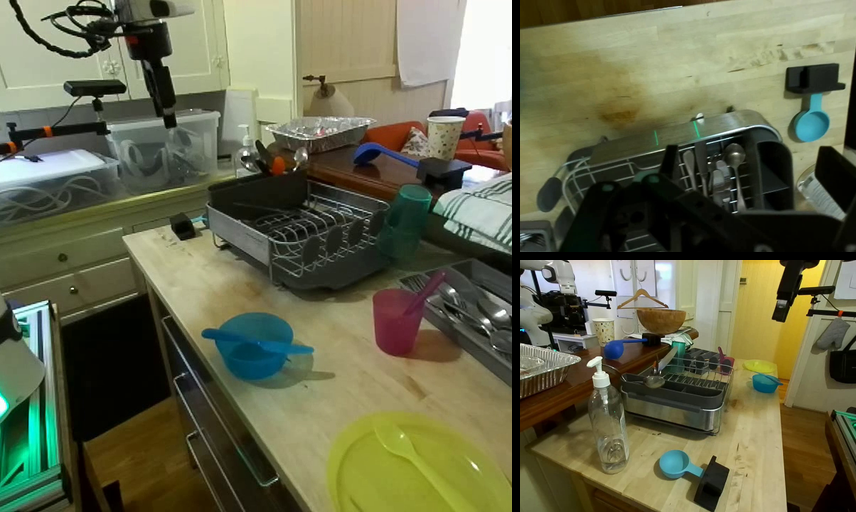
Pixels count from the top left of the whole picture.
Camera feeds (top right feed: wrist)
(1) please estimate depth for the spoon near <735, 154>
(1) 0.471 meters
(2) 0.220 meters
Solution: (1)
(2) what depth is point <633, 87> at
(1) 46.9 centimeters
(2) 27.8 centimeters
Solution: (1)
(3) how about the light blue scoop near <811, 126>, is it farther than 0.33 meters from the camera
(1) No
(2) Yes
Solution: (2)
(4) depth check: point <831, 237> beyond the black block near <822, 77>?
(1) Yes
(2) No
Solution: (2)
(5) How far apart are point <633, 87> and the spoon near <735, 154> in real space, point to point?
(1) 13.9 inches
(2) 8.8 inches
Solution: (2)
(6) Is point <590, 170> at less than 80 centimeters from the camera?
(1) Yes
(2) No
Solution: (1)
